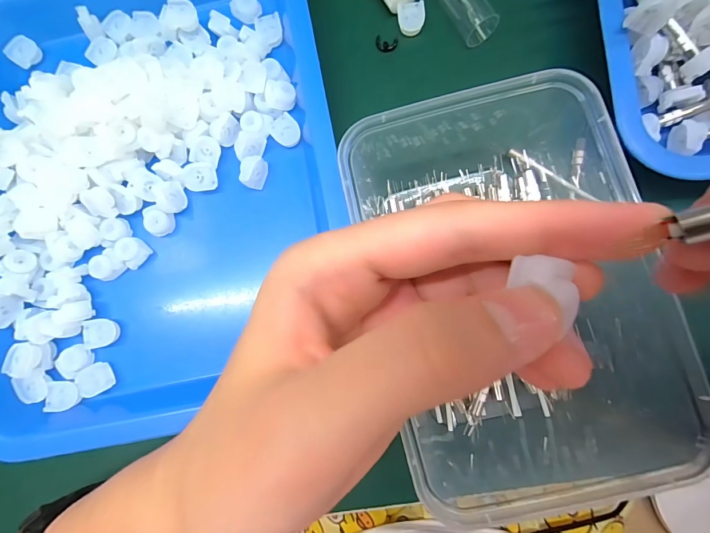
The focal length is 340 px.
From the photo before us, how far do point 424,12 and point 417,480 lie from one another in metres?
0.256

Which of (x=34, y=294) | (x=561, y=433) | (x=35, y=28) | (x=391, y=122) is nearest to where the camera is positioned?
(x=391, y=122)

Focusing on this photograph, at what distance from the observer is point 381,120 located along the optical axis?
0.151 m

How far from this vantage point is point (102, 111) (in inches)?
7.71

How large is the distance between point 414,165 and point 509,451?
170 mm

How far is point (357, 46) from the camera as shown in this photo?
226 millimetres

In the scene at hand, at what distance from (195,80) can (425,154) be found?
14.4 centimetres

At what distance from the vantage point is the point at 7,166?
0.672ft

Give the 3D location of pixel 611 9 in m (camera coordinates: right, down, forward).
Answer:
(0.137, -0.137, 0.184)

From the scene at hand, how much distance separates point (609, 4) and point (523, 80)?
9.2cm

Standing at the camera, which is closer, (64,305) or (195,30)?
(64,305)

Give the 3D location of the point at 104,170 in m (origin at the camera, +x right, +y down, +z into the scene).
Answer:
(-0.151, -0.058, 0.209)

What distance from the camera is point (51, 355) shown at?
0.204m

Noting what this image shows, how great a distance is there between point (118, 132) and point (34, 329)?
0.123 metres

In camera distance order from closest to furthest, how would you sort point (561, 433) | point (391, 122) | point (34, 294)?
point (391, 122), point (561, 433), point (34, 294)

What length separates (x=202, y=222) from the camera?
0.717ft

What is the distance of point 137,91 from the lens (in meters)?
0.199

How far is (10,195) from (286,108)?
0.171m

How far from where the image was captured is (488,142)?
20.5 cm

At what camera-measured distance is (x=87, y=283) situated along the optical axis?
212mm

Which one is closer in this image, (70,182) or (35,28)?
(70,182)

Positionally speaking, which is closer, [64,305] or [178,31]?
[64,305]

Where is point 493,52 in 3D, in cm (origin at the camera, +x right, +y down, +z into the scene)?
(9.0, -13.9, 22.3)
